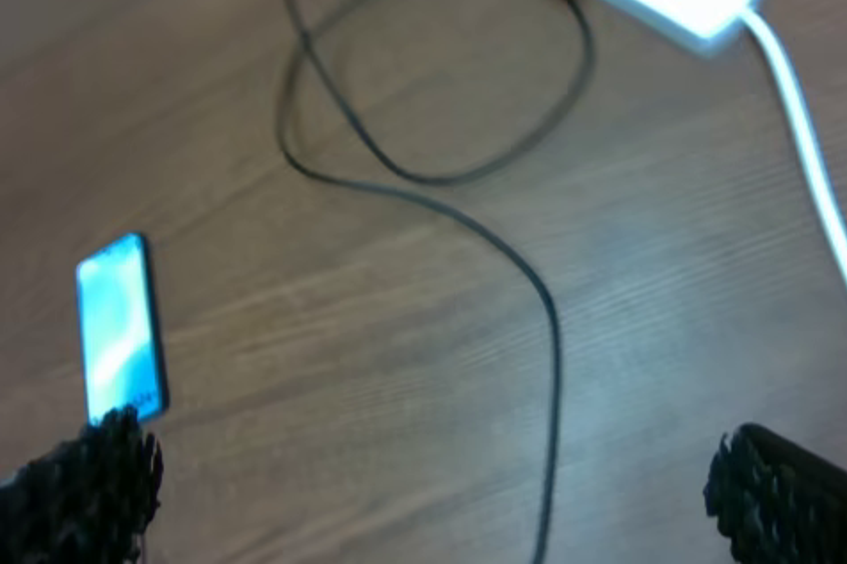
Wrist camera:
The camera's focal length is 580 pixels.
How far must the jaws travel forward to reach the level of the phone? The phone: 29.8 cm.
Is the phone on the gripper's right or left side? Left for the phone.
